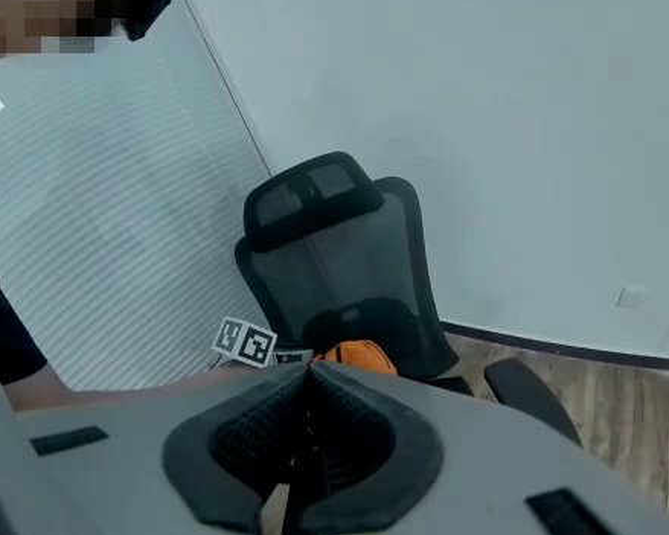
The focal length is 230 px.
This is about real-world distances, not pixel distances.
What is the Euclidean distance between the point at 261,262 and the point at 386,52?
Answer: 0.684 m.
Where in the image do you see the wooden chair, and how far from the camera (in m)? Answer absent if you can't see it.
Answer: absent
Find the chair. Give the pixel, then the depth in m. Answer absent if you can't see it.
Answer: 329,244, 0.605 m
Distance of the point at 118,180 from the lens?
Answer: 0.392 m.
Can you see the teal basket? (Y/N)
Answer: N.
